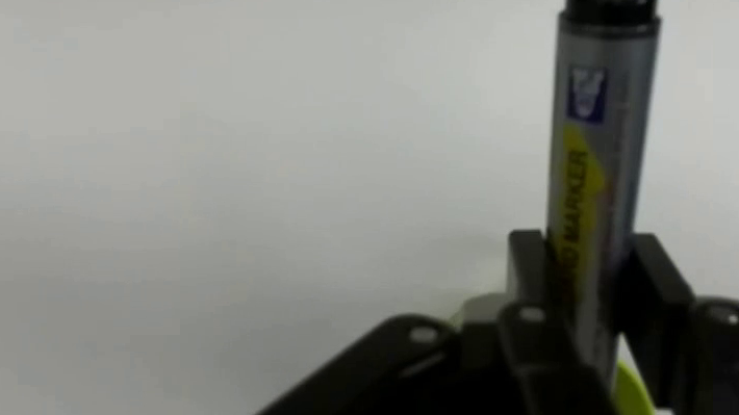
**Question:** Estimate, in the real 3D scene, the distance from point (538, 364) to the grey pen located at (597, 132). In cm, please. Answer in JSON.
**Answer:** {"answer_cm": 5.2}

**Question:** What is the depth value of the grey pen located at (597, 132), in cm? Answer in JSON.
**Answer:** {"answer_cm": 13.7}

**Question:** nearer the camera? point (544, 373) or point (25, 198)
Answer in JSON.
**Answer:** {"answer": "point (544, 373)"}

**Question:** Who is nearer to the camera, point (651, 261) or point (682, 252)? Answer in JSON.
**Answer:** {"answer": "point (651, 261)"}

